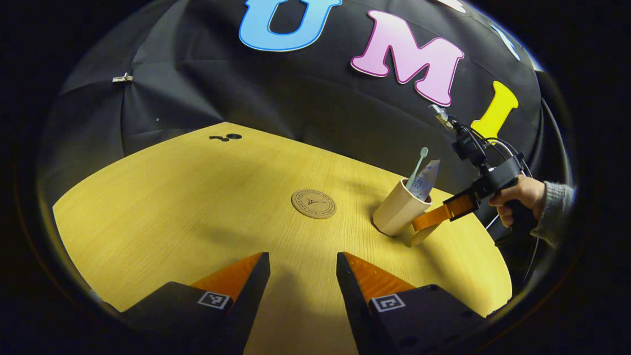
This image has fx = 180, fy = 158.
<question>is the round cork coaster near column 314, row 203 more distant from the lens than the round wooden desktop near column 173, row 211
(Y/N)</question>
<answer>Y</answer>
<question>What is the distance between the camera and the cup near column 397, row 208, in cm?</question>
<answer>28.1 cm</answer>
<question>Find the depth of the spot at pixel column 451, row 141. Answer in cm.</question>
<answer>51.1 cm</answer>
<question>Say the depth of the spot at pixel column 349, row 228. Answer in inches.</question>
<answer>11.8 in</answer>
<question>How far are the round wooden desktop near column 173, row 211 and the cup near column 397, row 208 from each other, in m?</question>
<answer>0.366 m</answer>
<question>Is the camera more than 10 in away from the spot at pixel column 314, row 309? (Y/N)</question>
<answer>N</answer>
